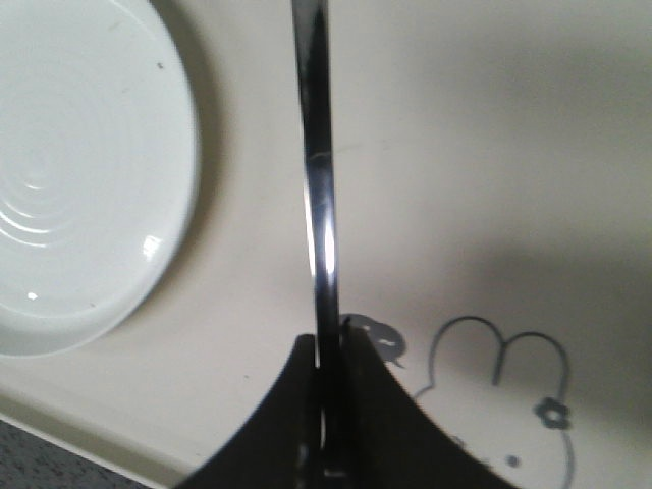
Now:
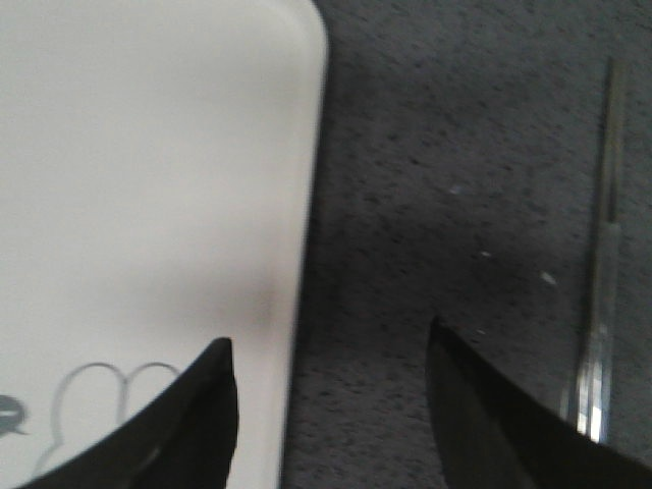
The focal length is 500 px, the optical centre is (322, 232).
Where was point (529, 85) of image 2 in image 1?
out of view
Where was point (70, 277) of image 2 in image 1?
[465, 230]
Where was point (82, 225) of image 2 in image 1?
[485, 181]
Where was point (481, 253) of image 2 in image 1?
out of view
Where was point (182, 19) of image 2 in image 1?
out of view
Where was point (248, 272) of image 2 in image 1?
out of view
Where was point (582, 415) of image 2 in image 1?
out of view
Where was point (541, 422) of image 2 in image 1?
on the gripper
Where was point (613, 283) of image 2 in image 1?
out of view
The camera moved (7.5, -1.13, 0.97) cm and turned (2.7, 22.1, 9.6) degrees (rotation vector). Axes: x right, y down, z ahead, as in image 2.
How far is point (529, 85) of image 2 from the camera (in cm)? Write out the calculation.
In image 1: out of view, so can't triangulate
Depth: about 22.1 cm
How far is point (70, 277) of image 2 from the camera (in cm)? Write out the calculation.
In image 1: (465, 230)
Lens distortion: small
Corrected for the turn = (465, 230) rotated by (-2.7, -22.1, -9.6) degrees = (269, 246)
Disparity in x = 269 - 70 = 199 px
Pixels from centre = 269 - 322 = -53 px
Depth = (focal length * move right - pixels from centre * move ahead) / disparity = (500 * 7.5 - (-53) * 0.97) / 199 = (3750 - (-51.41)) / 199 = 3801.41 / 199 = 19.1 cm
